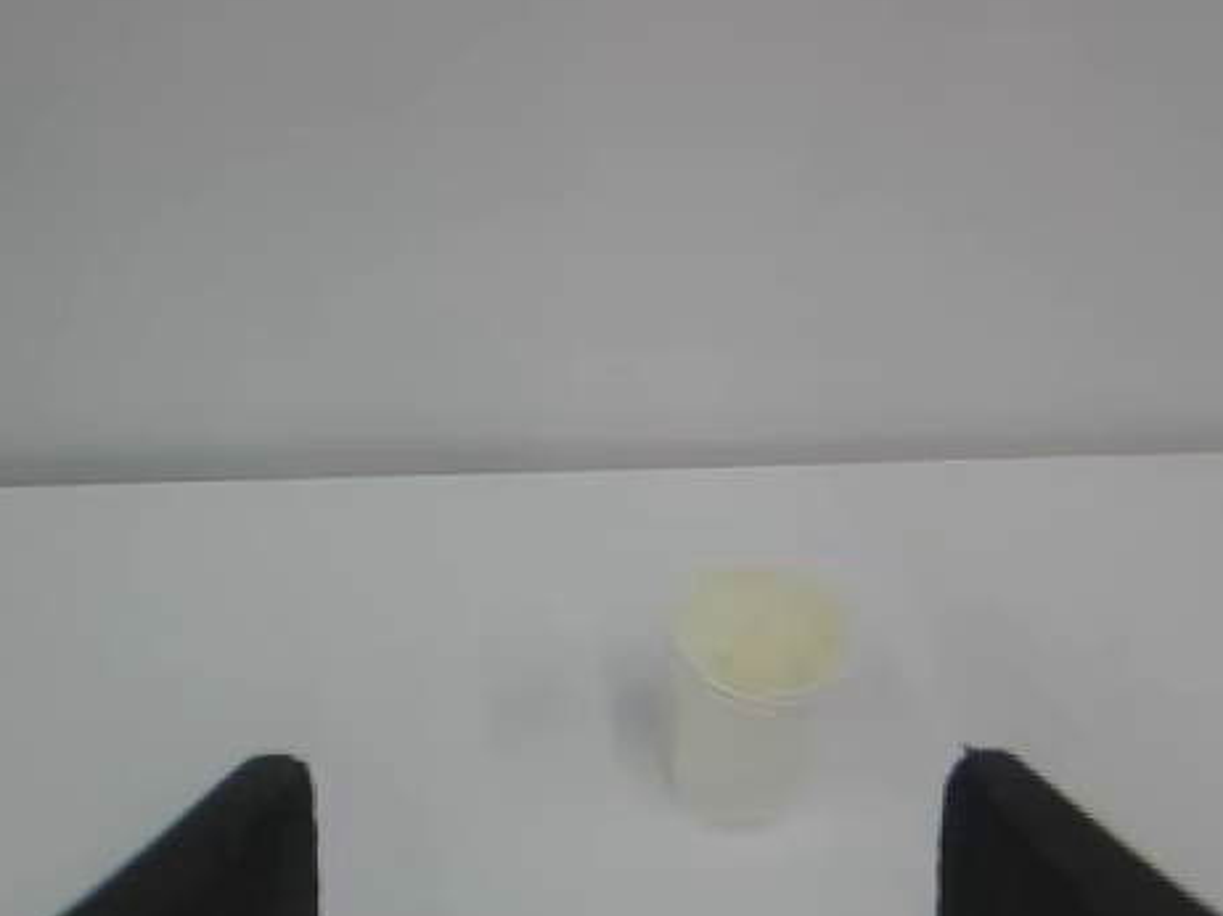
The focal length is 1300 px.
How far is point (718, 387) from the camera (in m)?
0.696
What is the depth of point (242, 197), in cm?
60.0
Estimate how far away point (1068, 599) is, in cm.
63.1
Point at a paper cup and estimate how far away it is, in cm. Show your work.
Pixel: (761, 636)
Edges: (752, 828), (762, 566)
Span in the image = √((762 - 752)² + (828 - 566)²) = 262 px
Actual span ≈ 10.2 cm
Depth = focal length · actual span / span in the image = 1300 · 10.2 / 262 = 50.6 cm
